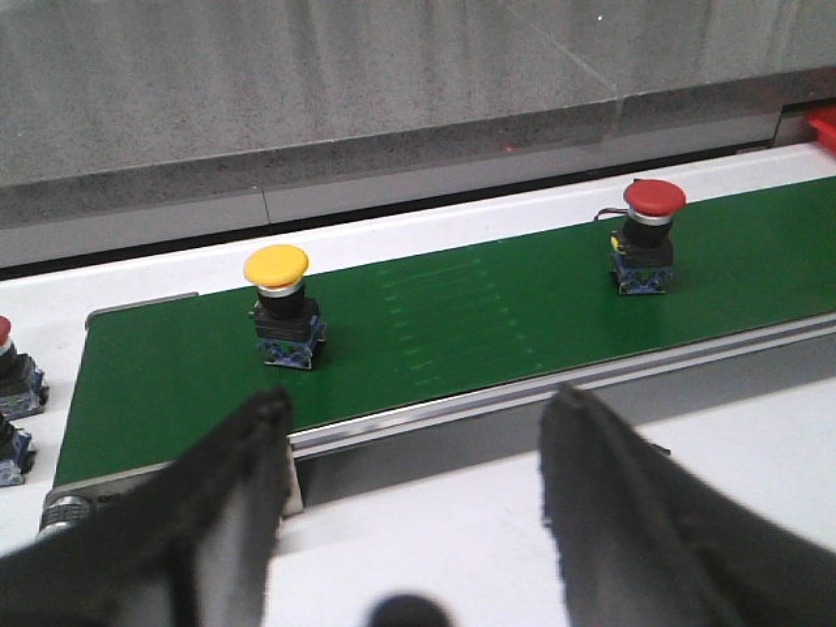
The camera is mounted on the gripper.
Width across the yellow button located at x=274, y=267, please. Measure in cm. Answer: 3.7 cm
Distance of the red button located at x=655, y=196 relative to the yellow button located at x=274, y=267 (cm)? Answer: 24.9 cm
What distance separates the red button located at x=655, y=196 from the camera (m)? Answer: 0.423 m
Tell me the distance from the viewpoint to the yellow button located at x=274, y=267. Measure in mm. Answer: 377 mm
